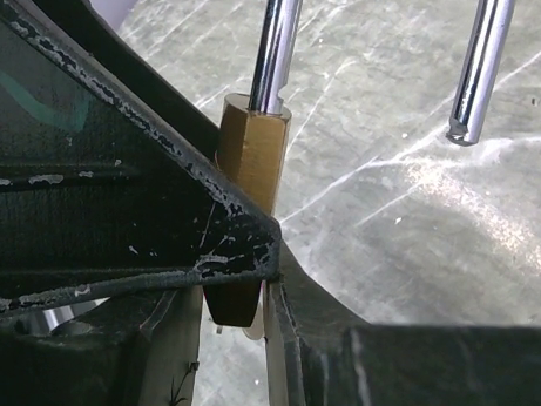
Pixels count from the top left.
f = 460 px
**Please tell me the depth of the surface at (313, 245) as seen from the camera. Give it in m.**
0.277 m from the camera.

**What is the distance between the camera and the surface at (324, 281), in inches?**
About 10.5 in from the camera.

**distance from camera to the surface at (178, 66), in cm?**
I'd estimate 40.2 cm.

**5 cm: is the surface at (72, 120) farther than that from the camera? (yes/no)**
Yes

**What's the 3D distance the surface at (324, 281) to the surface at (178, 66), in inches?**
About 9.5 in apart.

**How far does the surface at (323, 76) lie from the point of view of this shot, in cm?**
That's 31.0 cm.

